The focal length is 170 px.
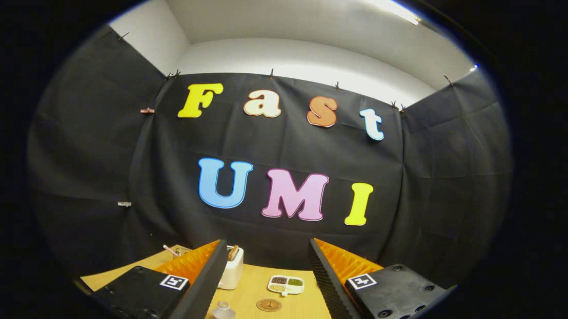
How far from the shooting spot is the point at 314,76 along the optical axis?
3.882ft

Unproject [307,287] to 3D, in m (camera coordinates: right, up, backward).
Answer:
(0.121, -0.638, -0.524)

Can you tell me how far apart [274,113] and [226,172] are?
49.2 cm

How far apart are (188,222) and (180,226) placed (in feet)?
0.24

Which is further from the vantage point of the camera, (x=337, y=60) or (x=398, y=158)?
(x=337, y=60)

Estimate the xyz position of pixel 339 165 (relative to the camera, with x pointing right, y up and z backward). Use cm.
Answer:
(32.8, -3.4, -96.1)

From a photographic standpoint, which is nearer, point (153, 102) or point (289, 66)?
point (153, 102)

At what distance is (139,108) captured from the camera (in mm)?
802

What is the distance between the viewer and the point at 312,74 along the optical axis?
1187 millimetres

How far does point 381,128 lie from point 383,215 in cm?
70.3

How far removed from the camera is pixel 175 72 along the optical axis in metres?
1.13

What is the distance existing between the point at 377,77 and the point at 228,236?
194.8 cm

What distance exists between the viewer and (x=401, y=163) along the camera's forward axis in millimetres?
1041

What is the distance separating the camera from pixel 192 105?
37.67 inches

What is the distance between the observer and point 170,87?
0.98 meters

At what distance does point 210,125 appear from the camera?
36.51 inches

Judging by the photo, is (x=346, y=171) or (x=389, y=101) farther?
(x=389, y=101)
